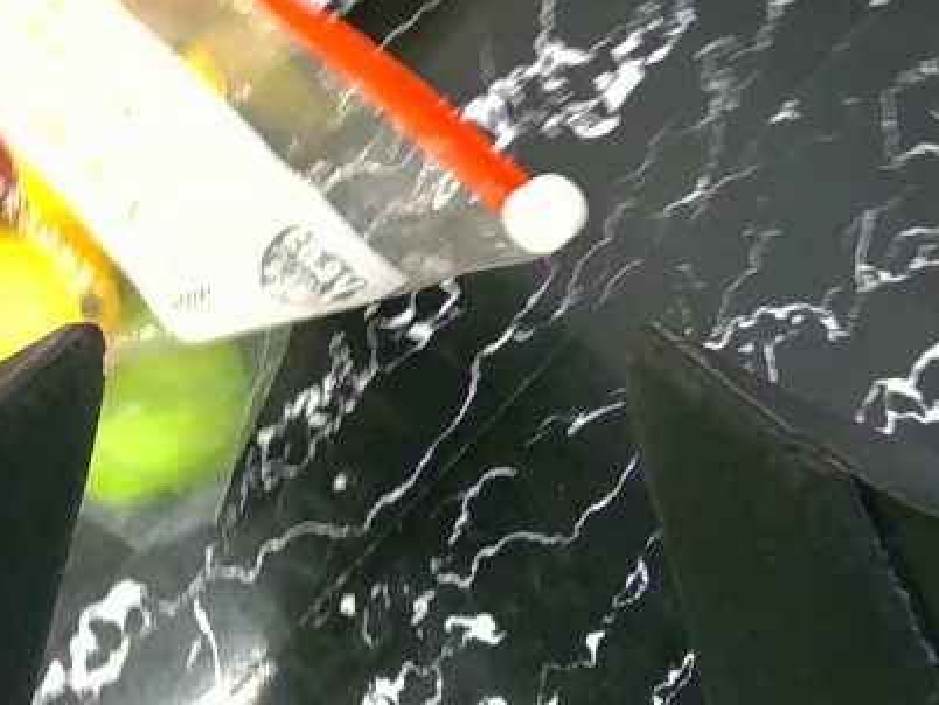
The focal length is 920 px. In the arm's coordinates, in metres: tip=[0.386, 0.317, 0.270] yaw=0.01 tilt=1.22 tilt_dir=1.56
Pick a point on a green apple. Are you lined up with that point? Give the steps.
Green apple: pixel (174, 412)
Where the gripper would land if lowered straight down: (328, 480)
Gap right in the image ≈ -0.056 m
Gap up in the image ≈ 0.017 m
Image right, in the arm's axes = (cos(yaw), sin(yaw)) = (cos(0.01), sin(0.01)) = (1.000, 0.010)
Image up, in the arm's axes = (-sin(yaw), cos(yaw)) = (-0.010, 1.000)
Move = gap right · image right + gap up · image up = -0.056 · (1.000, 0.010) + 0.017 · (-0.010, 1.000) = (-0.056, 0.016) m
Goal = tip + move = (0.386, 0.317) + (-0.056, 0.016) = (0.330, 0.333) m
Length of the move = √((-0.056)² + 0.016²) = 0.058 m
Lined up (within 0.02 m)? 0.058 ≥ 0.02, so no
